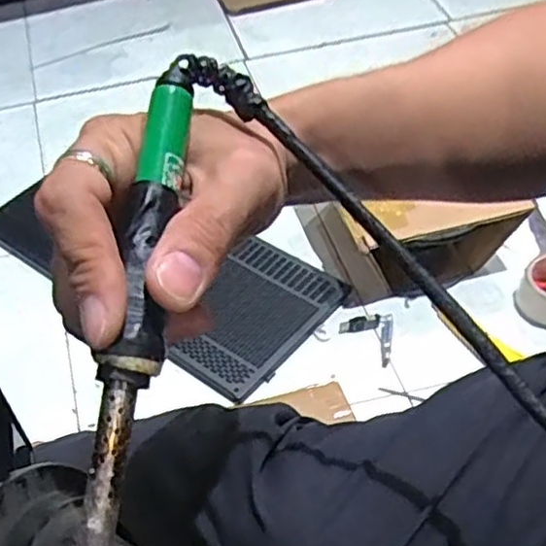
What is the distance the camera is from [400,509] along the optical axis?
0.986 feet

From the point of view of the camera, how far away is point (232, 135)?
0.901 ft

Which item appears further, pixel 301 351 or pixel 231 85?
pixel 301 351

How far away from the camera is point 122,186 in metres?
0.247

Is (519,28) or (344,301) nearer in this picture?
(519,28)

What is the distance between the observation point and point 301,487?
0.313 meters

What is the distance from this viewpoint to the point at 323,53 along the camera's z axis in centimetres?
150.4

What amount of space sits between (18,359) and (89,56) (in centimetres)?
77.1

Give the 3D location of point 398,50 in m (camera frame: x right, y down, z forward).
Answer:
(0.241, -0.425, 1.518)

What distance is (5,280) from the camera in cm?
101.6

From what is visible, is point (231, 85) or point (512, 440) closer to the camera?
point (231, 85)

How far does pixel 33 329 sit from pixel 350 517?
2.508ft

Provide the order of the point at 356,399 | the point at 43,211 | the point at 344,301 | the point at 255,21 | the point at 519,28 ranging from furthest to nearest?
the point at 255,21
the point at 344,301
the point at 356,399
the point at 519,28
the point at 43,211

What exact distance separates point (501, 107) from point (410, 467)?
0.631 feet

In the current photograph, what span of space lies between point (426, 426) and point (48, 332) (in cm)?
74.4

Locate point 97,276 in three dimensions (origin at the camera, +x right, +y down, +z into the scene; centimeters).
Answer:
(-5.6, 0.2, 21.8)

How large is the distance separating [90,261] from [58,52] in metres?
1.376

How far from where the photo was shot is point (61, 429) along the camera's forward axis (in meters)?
0.913

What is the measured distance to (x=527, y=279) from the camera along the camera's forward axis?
96.2cm

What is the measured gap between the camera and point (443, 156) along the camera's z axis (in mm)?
379

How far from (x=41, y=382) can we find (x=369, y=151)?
0.713 meters

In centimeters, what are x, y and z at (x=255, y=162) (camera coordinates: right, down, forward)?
(-0.7, -3.8, 26.1)

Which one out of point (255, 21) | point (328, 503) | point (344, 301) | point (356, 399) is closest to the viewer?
point (328, 503)
